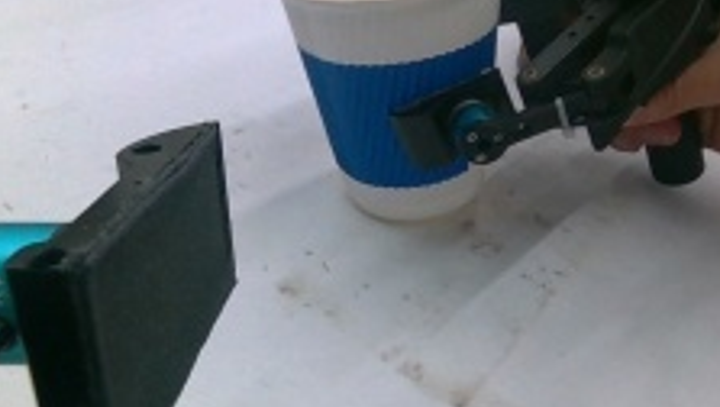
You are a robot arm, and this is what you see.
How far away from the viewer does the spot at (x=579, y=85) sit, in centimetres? 21.1 centimetres
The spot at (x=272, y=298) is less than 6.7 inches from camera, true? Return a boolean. false
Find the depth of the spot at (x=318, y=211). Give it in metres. 0.273 metres
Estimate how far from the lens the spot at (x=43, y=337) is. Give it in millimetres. 69 millimetres
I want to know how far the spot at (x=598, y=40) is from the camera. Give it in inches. 8.7 inches
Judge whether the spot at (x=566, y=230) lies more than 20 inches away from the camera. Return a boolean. false
